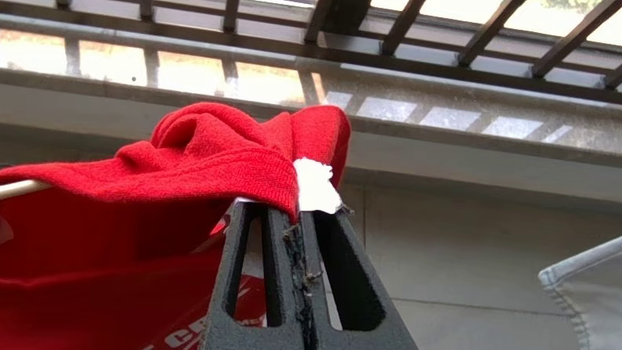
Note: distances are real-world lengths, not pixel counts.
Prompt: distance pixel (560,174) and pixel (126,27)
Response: 32.5 inches.

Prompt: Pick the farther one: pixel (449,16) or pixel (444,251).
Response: Pixel (444,251).

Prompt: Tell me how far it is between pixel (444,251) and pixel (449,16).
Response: 18.6 inches.

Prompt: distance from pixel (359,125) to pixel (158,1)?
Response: 15.1 inches.

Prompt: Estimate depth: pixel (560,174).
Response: 40.2 inches.

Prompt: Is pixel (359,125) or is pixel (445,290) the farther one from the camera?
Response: Pixel (445,290).

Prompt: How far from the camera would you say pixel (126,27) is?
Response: 30.7 inches.

